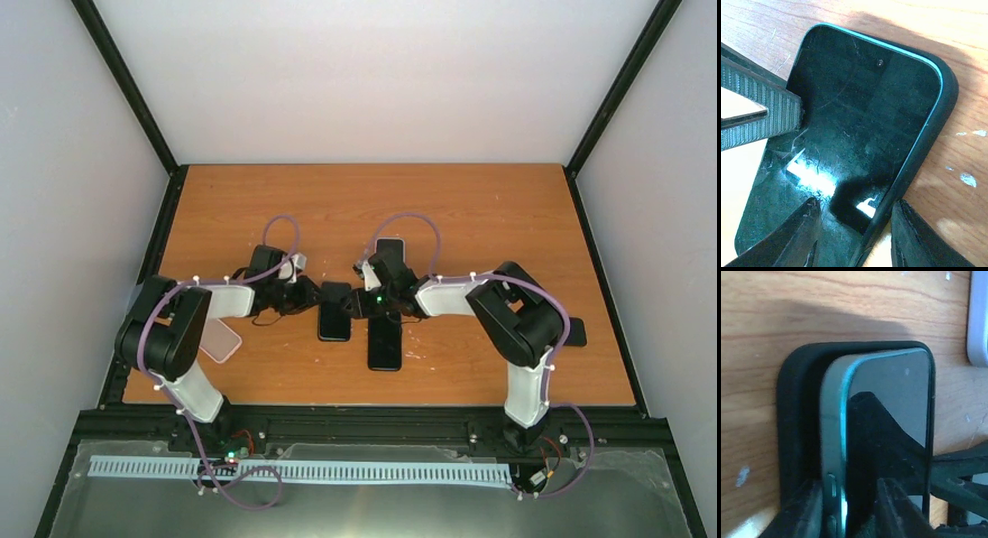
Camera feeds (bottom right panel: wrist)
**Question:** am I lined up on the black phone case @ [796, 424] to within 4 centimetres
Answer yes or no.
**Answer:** yes

